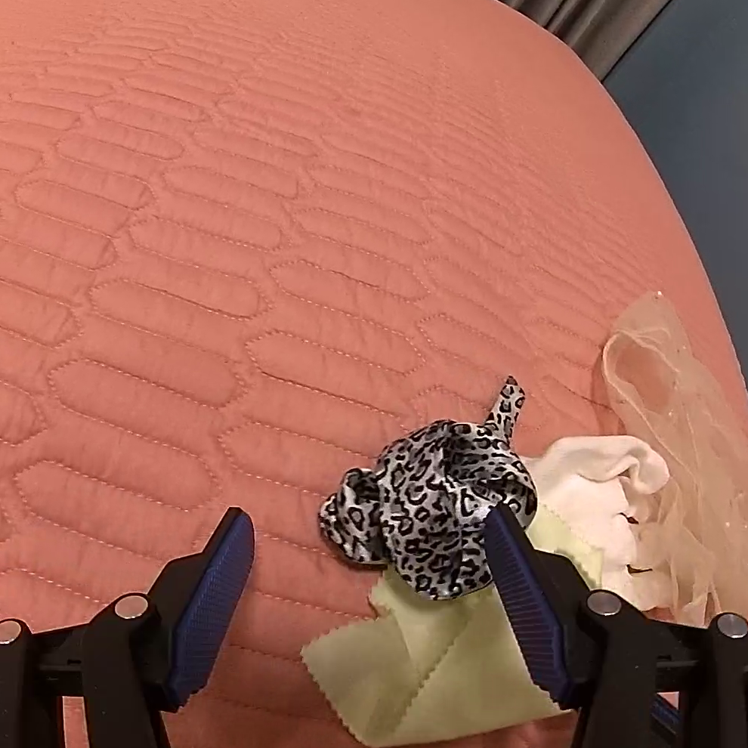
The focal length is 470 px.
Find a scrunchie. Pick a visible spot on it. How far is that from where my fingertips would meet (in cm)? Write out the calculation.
Where the fingertips would meet: pixel (366, 514), depth ~ 13.1 cm
Scrunchie: pixel (417, 511), depth ~ 13.0 cm
Ahead = object depth - fingertip depth = 13.0 - 13.1 = -0.1 cm
Right of the fingertips ~ 1.5 cm
Down from the fingertips ~ -0.1 cm
Straight-line distance = sqrt(ahead**2 + right**2 + down**2) = sqrt((-0.1)**2 + 1.5**2 + (-0.1)**2) = 1.5 cm
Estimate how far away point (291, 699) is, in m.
0.114
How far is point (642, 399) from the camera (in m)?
0.224
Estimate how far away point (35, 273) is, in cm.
13.7
